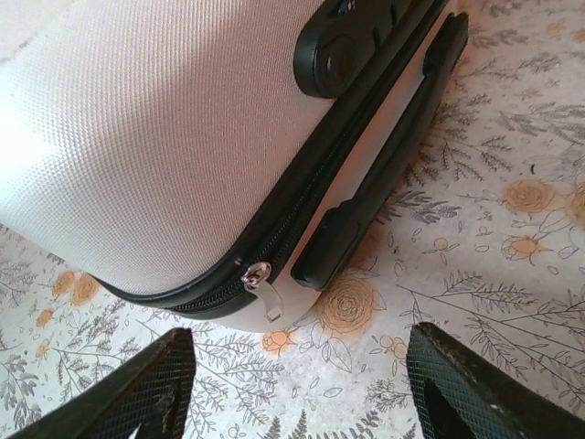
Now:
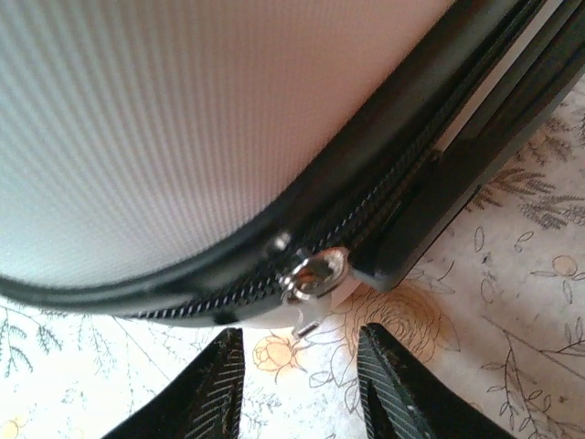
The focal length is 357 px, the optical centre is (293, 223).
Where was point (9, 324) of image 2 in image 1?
[100, 364]
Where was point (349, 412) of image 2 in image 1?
[325, 361]
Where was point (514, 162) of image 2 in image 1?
[406, 187]
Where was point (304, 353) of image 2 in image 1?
[294, 334]
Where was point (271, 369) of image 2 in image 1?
[275, 348]
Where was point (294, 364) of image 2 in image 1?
[289, 342]
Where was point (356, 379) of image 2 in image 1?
[327, 341]
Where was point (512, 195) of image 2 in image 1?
[407, 208]
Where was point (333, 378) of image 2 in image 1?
[313, 344]
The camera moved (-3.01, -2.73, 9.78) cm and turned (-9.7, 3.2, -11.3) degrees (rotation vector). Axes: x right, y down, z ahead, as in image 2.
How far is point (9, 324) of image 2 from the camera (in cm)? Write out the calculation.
In image 1: (100, 364)
Lens distortion: small
Without the rotation = (100, 364) rotated by (9.7, -3.2, 11.3) degrees = (64, 261)
Disparity in y = 261 - 324 = -63 px
Pixels from centre = 261 - 223 = 38 px
Depth = (focal length * move down - pixels from centre * move ahead) / disparity = (357 * (-2.73) - 38 * 9.78) / (-63) = (-974.61 - 371.64) / (-63) = -1346.25 / (-63) = 21.4 cm
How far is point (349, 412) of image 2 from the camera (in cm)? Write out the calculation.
In image 1: (325, 361)
Lens distortion: small
Without the rotation = (325, 361) rotated by (9.7, -3.2, 11.3) degrees = (284, 297)
Disparity in y = 297 - 412 = -115 px
Pixels from centre = 297 - 223 = 74 px
Depth = (focal length * move down - pixels from centre * move ahead) / disparity = (357 * (-2.73) - 74 * 9.78) / (-115) = (-974.61 - 723.72) / (-115) = -1698.33 / (-115) = 14.8 cm
